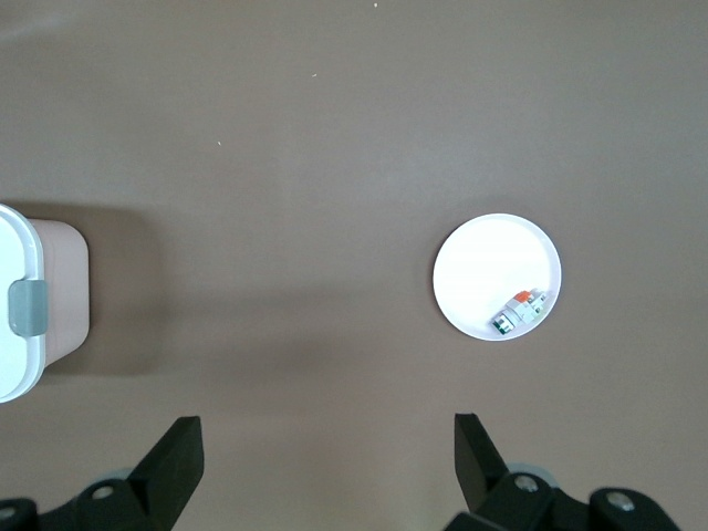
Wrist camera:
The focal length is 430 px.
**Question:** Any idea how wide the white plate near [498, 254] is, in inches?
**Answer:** 7.4 inches

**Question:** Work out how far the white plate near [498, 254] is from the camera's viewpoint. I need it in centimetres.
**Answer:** 62.6 centimetres

